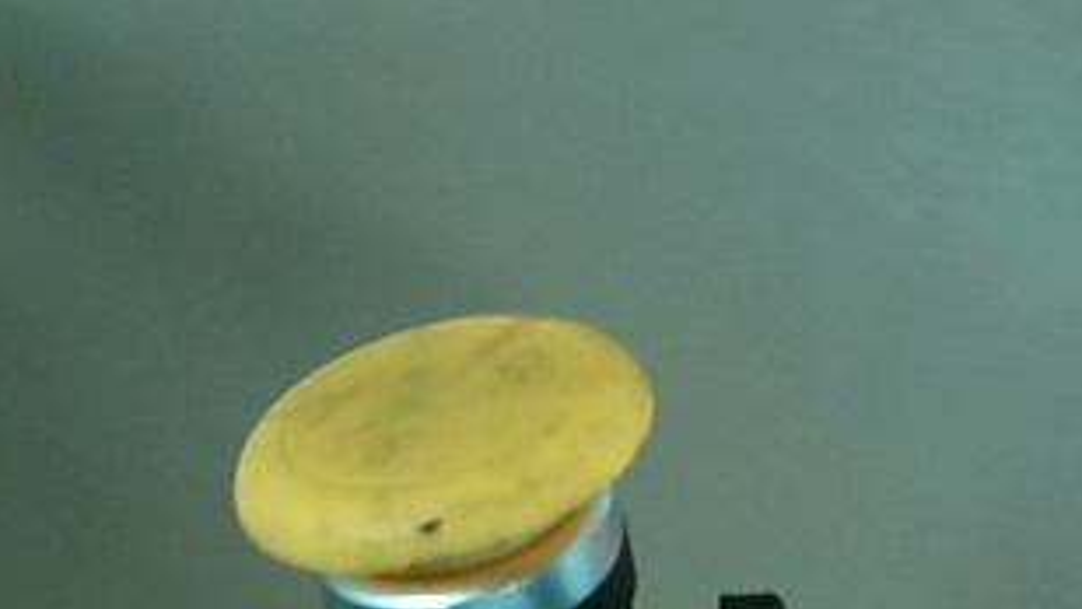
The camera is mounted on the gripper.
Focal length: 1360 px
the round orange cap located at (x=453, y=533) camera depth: 12 cm
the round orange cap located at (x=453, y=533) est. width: 4 cm
